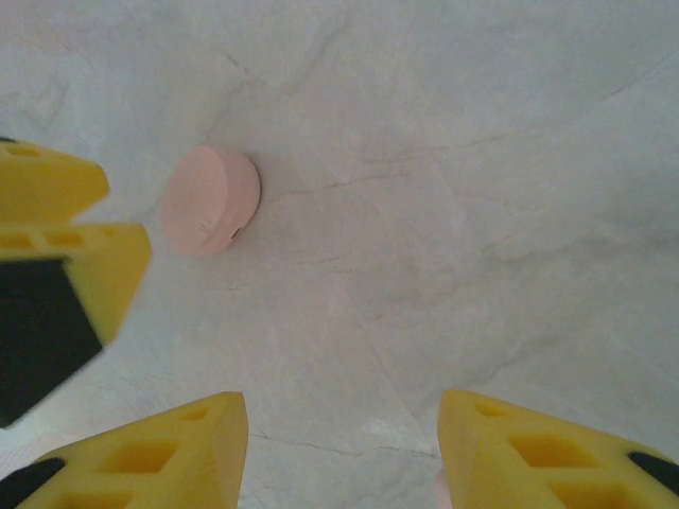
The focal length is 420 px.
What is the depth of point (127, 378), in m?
0.30
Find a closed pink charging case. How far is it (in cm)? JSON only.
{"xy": [210, 199], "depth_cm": 18.9}
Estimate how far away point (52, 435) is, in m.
0.41
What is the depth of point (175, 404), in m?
0.27
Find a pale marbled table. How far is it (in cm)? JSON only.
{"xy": [477, 159], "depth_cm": 14.1}
